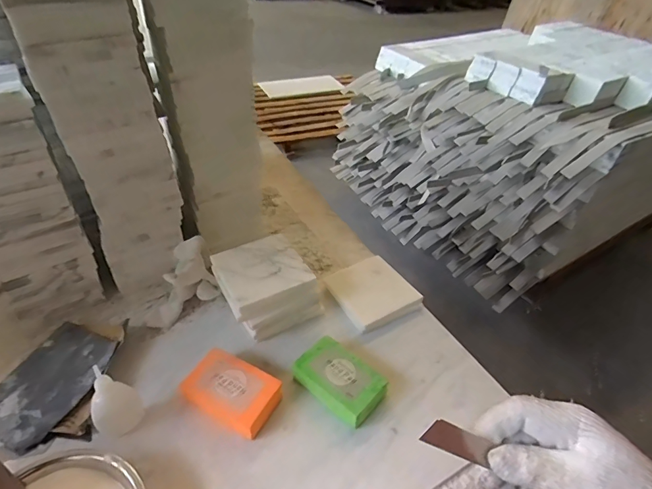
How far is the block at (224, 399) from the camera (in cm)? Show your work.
Endpoints: (197, 364), (271, 414)
Real span ≈ 9.8 cm
Span in pixels = √((271 − 197)² + (414 − 364)²) = 89 px
Focal length ≈ 410 px
Distance = focal length × real span / span in pixels = 410 × 9.8 / 89 = 45.1 cm
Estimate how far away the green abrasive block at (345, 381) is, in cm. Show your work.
Endpoints: (304, 351), (373, 410)
Real span ≈ 10.3 cm
Span in pixels = √((373 − 304)² + (410 − 351)²) = 91 px
Distance = focal length × real span / span in pixels = 410 × 10.3 / 91 = 46.4 cm
